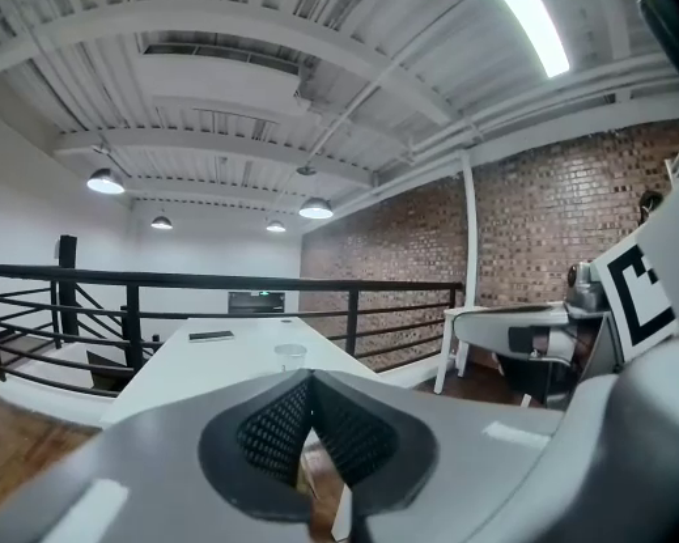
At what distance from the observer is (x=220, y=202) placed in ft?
16.425

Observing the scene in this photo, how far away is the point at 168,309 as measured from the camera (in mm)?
4190

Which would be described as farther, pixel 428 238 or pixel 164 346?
pixel 428 238

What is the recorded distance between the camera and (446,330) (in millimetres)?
1620

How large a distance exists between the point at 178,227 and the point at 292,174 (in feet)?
13.250

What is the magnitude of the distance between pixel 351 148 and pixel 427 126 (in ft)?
3.848

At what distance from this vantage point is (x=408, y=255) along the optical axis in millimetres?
3005

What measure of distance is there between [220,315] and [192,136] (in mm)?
2829

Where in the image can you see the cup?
[292,355]

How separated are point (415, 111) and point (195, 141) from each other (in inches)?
116.58

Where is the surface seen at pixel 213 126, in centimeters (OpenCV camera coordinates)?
(-169.6, -208.7, 206.4)

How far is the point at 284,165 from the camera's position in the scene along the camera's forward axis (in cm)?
287.6

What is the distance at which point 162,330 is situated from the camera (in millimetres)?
4070

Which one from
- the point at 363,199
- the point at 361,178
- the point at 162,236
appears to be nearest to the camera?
the point at 361,178

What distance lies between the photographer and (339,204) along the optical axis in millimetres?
4576

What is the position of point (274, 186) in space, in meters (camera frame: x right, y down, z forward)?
(-1.517, -2.050, 4.318)

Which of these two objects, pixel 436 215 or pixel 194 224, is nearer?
pixel 436 215

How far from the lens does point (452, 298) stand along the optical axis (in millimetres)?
2214
